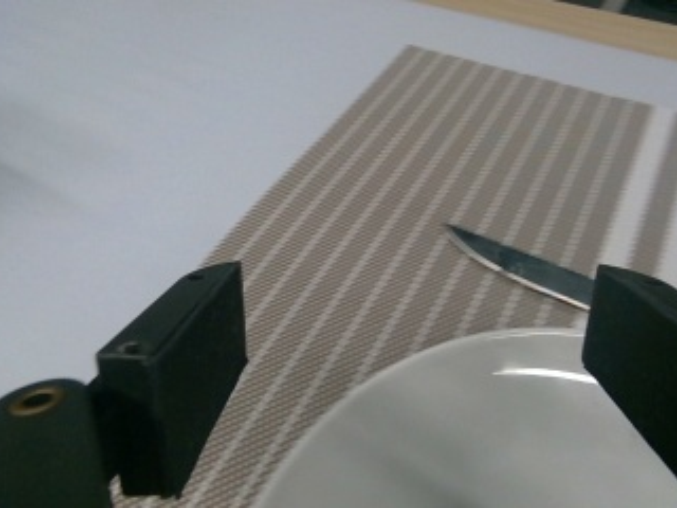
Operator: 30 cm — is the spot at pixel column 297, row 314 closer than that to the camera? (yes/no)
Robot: Yes.
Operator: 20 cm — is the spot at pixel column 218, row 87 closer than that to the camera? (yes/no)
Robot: No.
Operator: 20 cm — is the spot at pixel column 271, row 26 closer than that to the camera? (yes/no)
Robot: No.
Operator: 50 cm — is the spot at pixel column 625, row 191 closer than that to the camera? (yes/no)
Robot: Yes.
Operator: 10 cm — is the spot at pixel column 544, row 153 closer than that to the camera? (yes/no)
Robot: No.
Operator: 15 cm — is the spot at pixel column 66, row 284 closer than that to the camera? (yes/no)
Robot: No.
